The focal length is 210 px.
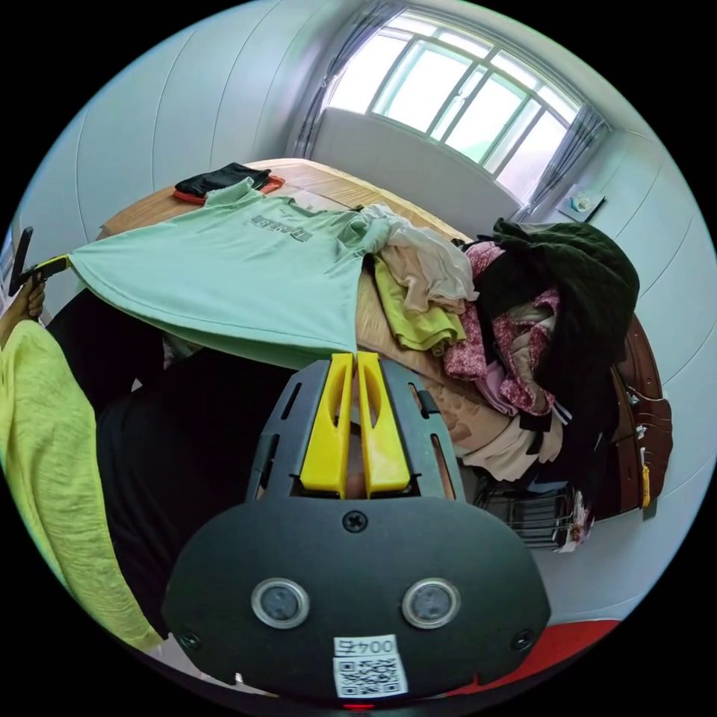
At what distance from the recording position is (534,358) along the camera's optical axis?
45.4cm

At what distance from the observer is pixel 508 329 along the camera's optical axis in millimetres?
538

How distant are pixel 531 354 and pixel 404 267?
1.525 feet

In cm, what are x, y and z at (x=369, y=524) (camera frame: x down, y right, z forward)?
(4.1, 0.2, 4.4)

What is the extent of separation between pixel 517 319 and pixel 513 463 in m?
0.474

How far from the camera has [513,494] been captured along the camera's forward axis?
2.512 feet

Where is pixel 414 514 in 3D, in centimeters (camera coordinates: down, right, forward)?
(4.0, 1.4, 4.6)

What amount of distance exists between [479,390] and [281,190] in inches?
45.58

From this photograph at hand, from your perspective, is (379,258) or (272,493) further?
(379,258)

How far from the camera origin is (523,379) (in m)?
0.464

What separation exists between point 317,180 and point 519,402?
1.512 metres

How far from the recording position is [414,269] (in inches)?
25.09

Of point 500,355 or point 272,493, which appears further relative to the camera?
point 500,355

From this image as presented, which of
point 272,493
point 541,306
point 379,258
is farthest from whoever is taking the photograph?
point 379,258

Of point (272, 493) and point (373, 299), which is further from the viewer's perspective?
point (373, 299)

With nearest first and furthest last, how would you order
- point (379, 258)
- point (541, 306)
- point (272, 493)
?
point (272, 493)
point (541, 306)
point (379, 258)

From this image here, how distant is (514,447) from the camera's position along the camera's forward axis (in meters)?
0.556

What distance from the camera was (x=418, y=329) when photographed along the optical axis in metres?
0.532

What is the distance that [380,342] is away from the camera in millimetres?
475

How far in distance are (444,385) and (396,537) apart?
495 millimetres

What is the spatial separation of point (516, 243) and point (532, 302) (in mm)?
201

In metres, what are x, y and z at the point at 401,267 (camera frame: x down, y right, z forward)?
(-0.312, 0.135, 0.638)

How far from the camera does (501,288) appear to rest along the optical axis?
0.524m
